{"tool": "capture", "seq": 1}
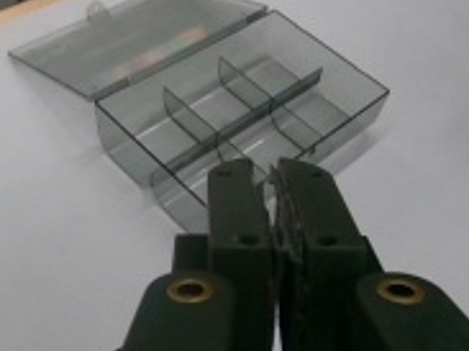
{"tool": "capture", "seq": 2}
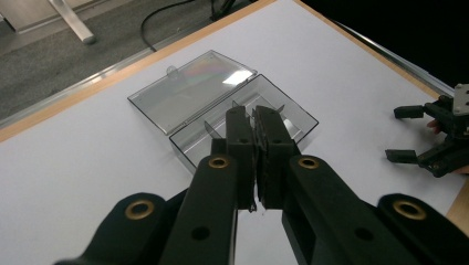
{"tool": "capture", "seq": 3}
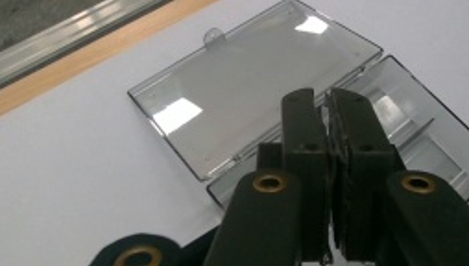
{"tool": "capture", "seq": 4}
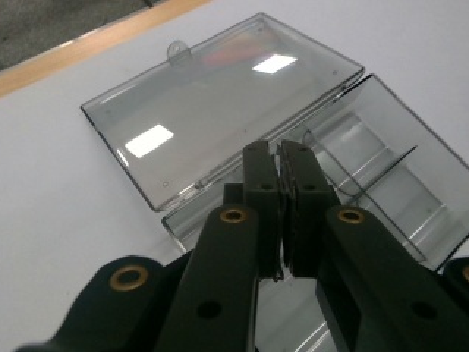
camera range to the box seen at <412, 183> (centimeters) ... 24.8
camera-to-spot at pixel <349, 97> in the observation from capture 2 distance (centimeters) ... 44.5
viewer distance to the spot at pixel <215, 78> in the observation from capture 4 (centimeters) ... 27.5
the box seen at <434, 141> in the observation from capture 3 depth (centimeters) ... 32.3
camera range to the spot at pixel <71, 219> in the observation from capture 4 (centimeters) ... 22.8
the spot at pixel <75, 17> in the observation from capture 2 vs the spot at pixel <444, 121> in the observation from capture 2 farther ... spot at pixel <75, 17> in the observation from capture 2
